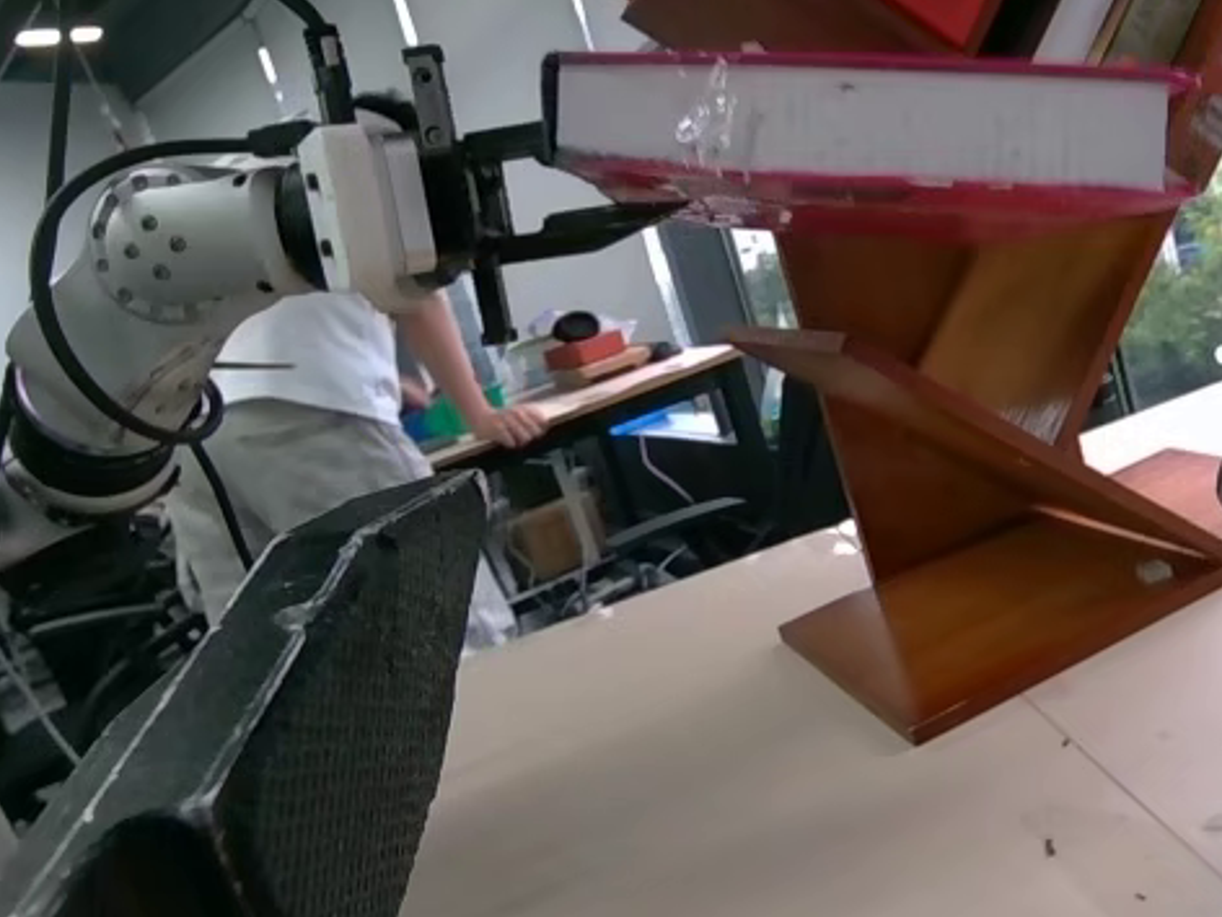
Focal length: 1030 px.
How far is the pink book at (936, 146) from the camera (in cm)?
30.0
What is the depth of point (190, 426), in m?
0.429
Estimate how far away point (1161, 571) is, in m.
0.483
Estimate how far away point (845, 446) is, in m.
0.575
